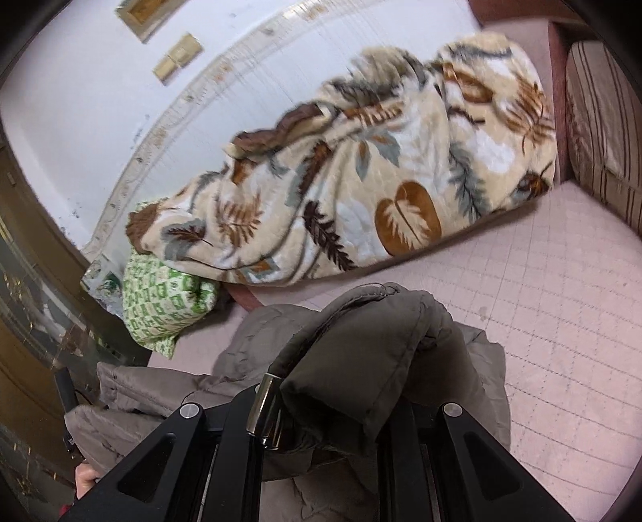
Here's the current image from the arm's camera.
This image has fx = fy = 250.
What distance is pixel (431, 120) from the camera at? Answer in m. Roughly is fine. 0.31
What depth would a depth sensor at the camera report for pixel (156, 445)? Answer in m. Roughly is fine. 0.05
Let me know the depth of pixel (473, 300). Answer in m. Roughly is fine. 0.30
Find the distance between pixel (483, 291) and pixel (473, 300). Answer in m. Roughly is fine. 0.02
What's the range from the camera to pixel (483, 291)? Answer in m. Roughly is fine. 0.30
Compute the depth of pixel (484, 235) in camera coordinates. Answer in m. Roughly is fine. 0.36
